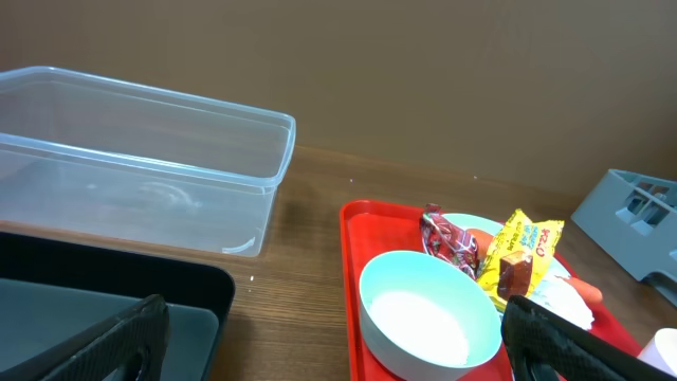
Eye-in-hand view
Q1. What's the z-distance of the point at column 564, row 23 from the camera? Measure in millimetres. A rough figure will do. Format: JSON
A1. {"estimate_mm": 538}

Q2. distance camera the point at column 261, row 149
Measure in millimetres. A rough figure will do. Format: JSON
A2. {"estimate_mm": 455}

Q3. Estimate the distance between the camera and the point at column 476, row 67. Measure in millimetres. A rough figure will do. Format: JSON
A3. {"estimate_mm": 568}

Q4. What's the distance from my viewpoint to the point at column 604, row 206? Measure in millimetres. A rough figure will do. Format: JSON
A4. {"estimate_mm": 551}

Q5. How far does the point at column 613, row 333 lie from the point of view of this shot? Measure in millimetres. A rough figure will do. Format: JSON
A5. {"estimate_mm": 356}

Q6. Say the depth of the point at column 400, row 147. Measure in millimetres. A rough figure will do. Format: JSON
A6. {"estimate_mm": 637}

